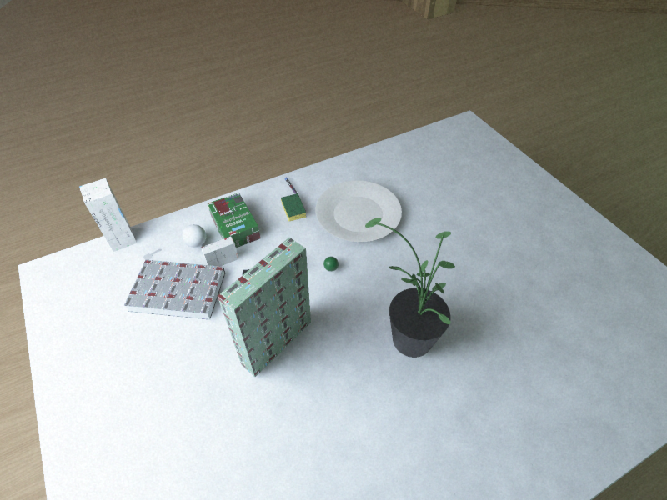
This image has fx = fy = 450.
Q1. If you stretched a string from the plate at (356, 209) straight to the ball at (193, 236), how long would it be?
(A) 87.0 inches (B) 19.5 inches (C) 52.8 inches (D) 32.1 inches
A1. B

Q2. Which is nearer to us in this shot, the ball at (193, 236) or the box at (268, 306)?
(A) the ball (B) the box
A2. B

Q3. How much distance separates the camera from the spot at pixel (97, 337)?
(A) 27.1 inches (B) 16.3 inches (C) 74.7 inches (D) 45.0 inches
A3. D

